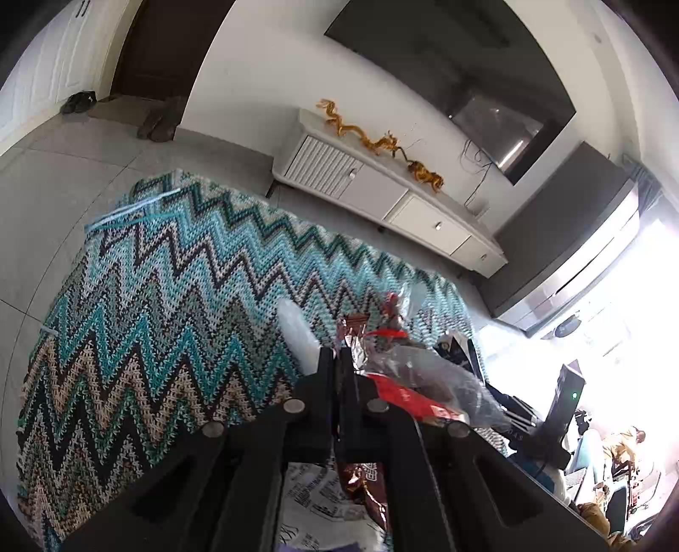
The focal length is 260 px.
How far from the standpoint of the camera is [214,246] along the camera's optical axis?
0.257 m

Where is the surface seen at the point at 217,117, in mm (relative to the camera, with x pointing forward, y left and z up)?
(1060, 628, 889)

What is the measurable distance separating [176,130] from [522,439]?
1736 millimetres

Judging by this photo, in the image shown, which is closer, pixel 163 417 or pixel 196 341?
pixel 163 417

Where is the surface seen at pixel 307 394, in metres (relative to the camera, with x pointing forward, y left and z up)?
(0.088, 0.010, -0.039)

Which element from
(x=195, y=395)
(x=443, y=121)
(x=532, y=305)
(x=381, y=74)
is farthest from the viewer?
(x=532, y=305)

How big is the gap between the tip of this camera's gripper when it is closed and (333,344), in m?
0.141

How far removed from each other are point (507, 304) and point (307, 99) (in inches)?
78.50

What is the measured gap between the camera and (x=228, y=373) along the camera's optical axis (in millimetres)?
192

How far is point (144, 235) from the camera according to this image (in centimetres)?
21.0

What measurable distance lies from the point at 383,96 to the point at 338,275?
4.029ft

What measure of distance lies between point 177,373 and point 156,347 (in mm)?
27

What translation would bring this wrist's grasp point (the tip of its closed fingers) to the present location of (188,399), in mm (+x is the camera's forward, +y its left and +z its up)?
(30, 111, -50)

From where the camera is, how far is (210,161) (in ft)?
3.718

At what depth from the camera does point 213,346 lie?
0.198 metres

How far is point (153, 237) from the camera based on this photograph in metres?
0.216

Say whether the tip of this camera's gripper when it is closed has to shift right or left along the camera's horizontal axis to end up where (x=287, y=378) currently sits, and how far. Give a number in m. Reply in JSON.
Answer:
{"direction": "left", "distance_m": 0.043}

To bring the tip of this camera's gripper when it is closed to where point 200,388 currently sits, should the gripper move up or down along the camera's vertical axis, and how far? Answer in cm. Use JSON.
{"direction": "down", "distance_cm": 4.4}

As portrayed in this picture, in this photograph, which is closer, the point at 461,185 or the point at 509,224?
the point at 461,185

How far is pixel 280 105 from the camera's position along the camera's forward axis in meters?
1.062

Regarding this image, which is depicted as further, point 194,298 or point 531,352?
point 531,352

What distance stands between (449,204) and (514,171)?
63.4 centimetres

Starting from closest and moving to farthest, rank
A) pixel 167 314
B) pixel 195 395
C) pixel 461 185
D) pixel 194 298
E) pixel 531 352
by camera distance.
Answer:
pixel 195 395 → pixel 167 314 → pixel 194 298 → pixel 461 185 → pixel 531 352

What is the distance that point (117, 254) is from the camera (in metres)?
0.181

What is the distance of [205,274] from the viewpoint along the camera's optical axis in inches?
9.18

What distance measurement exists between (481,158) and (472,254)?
2.270 feet

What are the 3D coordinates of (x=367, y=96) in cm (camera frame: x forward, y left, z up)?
(106.5, -16.1, 96.5)
